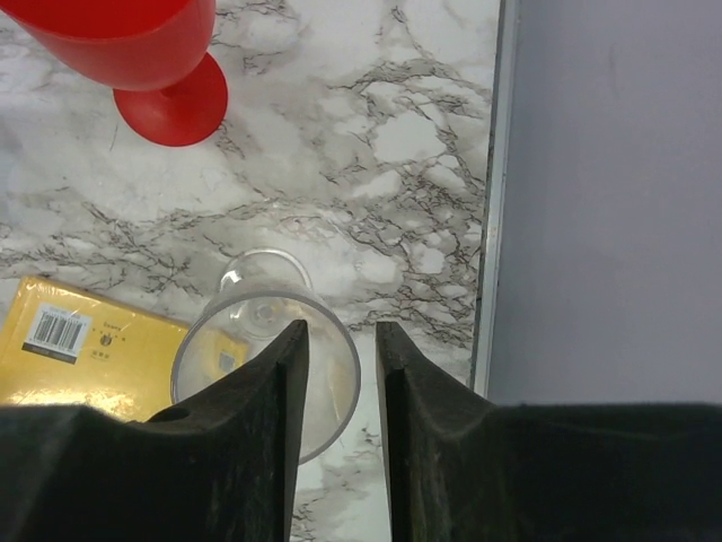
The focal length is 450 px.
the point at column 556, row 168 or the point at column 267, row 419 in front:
The point at column 267, row 419.
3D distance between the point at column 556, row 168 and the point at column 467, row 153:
6.9 cm.
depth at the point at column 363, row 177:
34.1 cm.
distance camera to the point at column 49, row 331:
28.6 cm.
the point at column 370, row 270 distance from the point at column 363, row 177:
7.1 cm.
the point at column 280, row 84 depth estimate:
32.2 cm.
